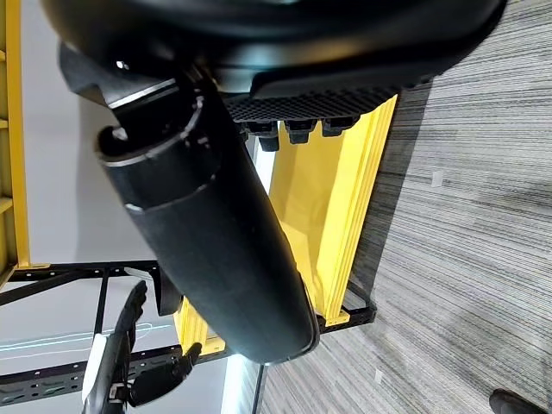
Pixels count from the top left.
- Who is nearer to the camera, the spot at pixel (78,376) or the spot at pixel (436,218)?
= spot at pixel (78,376)
- Can you tell me whether the spot at pixel (25,108) or the spot at pixel (207,279) is closer to the camera?
= spot at pixel (207,279)
- Camera-wise, the spot at pixel (334,241) or the spot at pixel (192,264), which is closer?
= spot at pixel (192,264)
